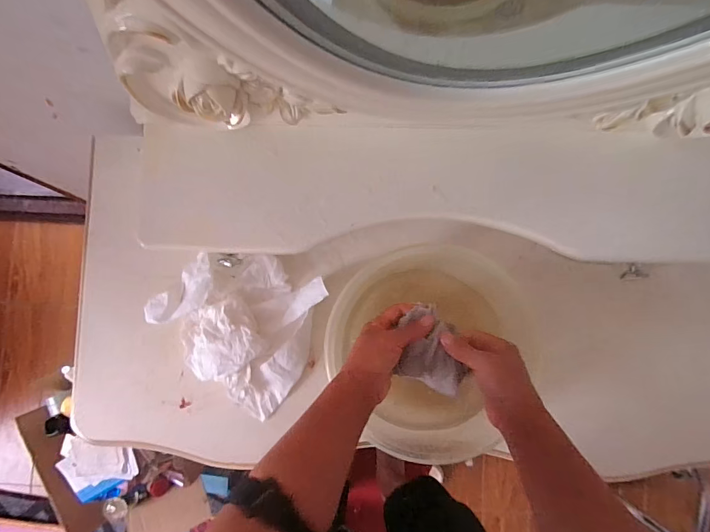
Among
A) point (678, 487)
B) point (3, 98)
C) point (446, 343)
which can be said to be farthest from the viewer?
point (678, 487)

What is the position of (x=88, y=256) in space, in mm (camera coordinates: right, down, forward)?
(-381, -12, 526)

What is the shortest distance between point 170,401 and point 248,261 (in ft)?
0.734

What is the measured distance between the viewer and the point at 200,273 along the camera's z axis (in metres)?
0.496

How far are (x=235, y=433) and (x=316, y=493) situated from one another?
29.0cm

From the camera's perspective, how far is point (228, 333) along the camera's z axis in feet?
1.568

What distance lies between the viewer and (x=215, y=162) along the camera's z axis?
48.5 centimetres

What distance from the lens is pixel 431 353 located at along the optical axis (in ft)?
1.341

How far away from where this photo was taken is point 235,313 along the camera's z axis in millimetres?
488

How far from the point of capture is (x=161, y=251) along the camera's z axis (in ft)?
1.672

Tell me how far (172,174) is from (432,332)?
1.224 feet

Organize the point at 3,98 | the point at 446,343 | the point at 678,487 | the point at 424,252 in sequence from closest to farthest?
the point at 446,343 < the point at 424,252 < the point at 3,98 < the point at 678,487

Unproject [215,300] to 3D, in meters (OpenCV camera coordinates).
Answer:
(-0.192, 0.048, 0.510)

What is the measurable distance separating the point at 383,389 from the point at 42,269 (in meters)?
1.452

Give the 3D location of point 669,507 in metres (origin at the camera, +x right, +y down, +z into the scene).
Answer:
(0.955, 0.737, 1.160)

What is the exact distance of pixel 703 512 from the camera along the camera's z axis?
1.112 m

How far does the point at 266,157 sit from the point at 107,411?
1.370 feet

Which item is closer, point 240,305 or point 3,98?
point 240,305

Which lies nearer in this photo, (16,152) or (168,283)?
(168,283)

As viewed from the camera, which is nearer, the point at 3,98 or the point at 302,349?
the point at 302,349

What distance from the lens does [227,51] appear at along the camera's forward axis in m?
0.299

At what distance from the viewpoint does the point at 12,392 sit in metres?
1.203

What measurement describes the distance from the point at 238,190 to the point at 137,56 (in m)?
0.202
